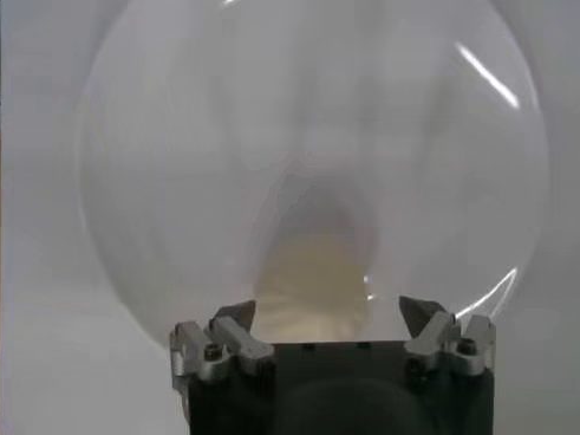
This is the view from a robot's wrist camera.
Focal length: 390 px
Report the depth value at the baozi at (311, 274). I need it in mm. approx. 270mm
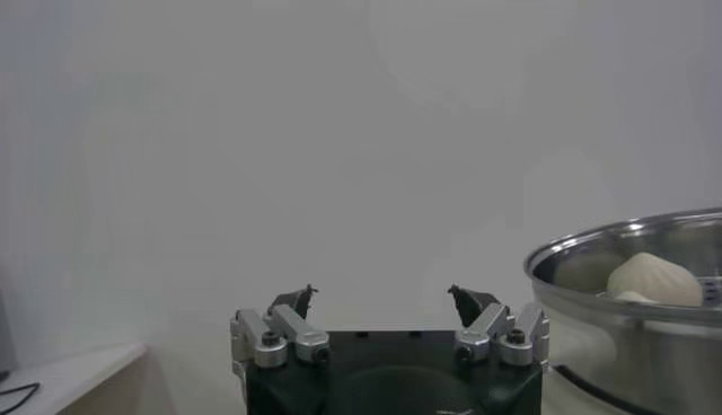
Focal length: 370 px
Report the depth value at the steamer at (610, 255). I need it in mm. approx. 395mm
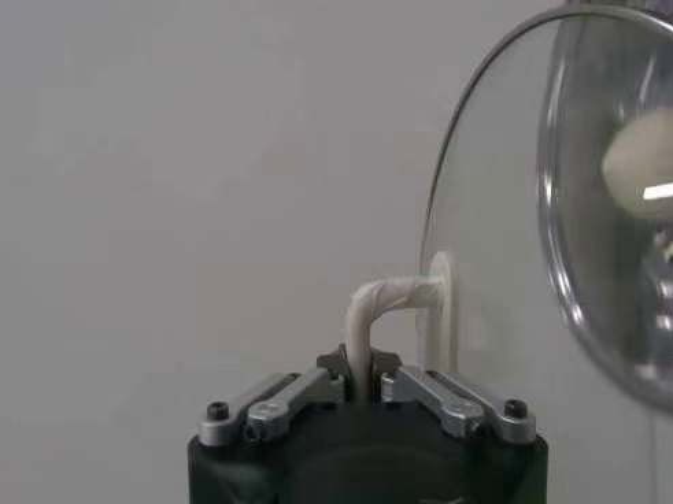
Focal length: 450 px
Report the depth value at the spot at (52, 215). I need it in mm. approx. 529mm
